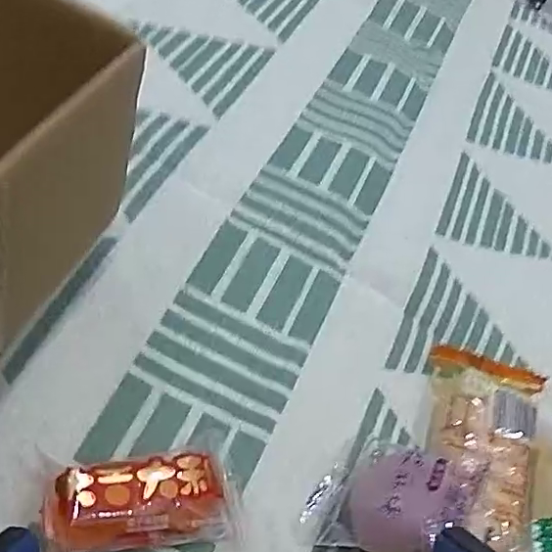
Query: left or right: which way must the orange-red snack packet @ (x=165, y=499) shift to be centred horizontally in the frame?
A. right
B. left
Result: A
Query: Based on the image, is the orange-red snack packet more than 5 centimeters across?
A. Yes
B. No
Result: B
